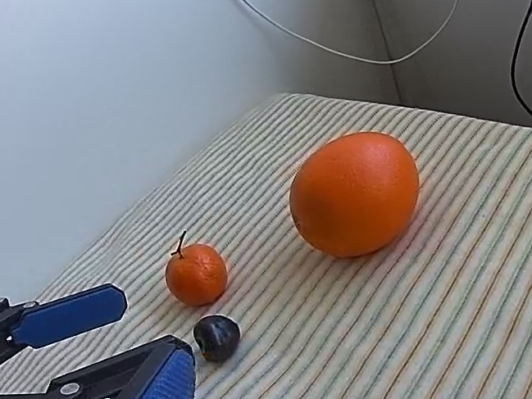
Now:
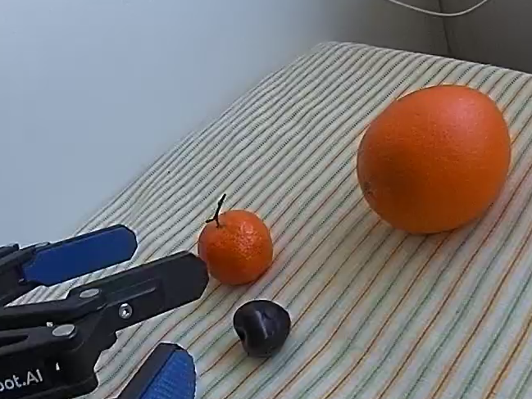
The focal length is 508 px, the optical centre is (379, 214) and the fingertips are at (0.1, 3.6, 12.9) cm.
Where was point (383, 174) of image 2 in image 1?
[307, 210]
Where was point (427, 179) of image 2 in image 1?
[343, 212]
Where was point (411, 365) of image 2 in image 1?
[334, 362]
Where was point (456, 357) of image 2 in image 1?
[369, 353]
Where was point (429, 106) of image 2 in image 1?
[343, 152]
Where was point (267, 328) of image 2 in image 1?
[220, 337]
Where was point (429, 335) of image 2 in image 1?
[349, 337]
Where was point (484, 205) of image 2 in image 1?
[397, 230]
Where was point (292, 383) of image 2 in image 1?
[240, 381]
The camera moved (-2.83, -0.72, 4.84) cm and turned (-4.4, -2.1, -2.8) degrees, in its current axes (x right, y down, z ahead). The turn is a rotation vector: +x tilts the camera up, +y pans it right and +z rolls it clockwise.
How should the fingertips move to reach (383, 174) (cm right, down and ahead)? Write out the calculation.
Same point in image 1: (307, 210)
Lens distortion: small
With the camera's turn undone = (307, 210) rotated by (4.4, 2.1, 2.8) degrees = (327, 168)
Shift in x = 327 - 383 = -56 px
Pixels from centre = 327 - 379 = -52 px
Depth = (focal length · move right - pixels from centre · move ahead) / shift = (508 · (-2.83) - (-52) · 4.84) / (-56) = (-1437.64 - (-251.68)) / (-56) = -1185.96 / (-56) = 21.2 cm
Right of the camera = (x - centre x) · depth / focal length = (383 - 379) · 21.2 / 508 = 0.2 cm
Down from the camera = (y - centre y) · depth / focal length = (174 - 214) · 21.2 / 508 = -1.7 cm
Offset = (right, down, depth) - fingertips = (0.2, -1.7, 21.2) - (0.1, 3.6, 12.9) = (0.1, -5.3, 8.3) cm
Would the fingertips close on that exact spot? no
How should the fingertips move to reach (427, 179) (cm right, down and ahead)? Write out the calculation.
Same point in image 1: (343, 212)
Lens distortion: small
With the camera's turn undone = (343, 212) rotated by (4.4, 2.1, 2.8) degrees = (363, 172)
Shift in x = 363 - 427 = -64 px
Pixels from centre = 363 - 379 = -16 px
Depth = (focal length · move right - pixels from centre · move ahead) / shift = (508 · (-2.83) - (-16) · 4.84) / (-64) = (-1437.64 - (-77.44)) / (-64) = -1360.2 / (-64) = 21.3 cm
Right of the camera = (x - centre x) · depth / focal length = (427 - 379) · 21.3 / 508 = 2.0 cm
Down from the camera = (y - centre y) · depth / focal length = (179 - 214) · 21.3 / 508 = -1.5 cm
Offset = (right, down, depth) - fingertips = (2.0, -1.5, 21.3) - (0.1, 3.6, 12.9) = (1.9, -5.1, 8.4) cm
Would the fingertips close on that exact spot? no
